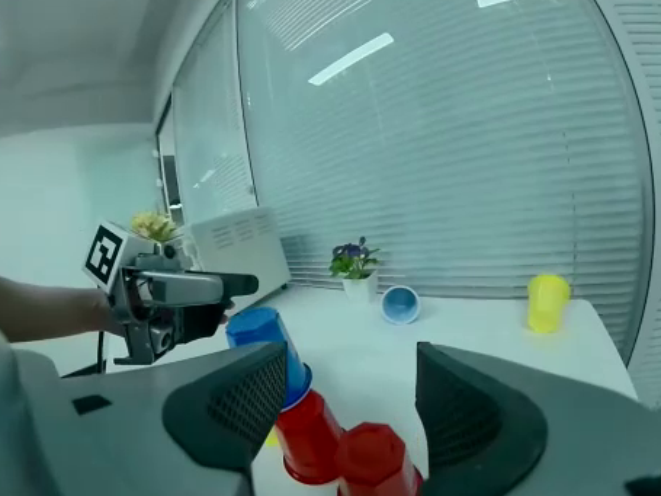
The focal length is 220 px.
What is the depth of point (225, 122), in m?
0.86
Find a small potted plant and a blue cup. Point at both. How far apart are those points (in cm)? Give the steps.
Small potted plant: at (355, 264), depth ≈ 48.1 cm
Blue cup: at (400, 304), depth ≈ 40.5 cm
Difference across the image ≈ 10.9 cm
Depth difference = 48.1 − 40.5 = 7.6 cm
Straight-line distance = √(difference across the image² + depth difference²) = √(10.9² + 7.6²) = 13.3 cm
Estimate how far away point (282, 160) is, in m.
0.69
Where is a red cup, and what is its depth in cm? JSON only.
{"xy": [310, 432], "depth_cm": 13.3}
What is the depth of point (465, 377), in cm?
5.8
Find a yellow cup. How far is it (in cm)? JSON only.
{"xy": [548, 293], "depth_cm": 25.8}
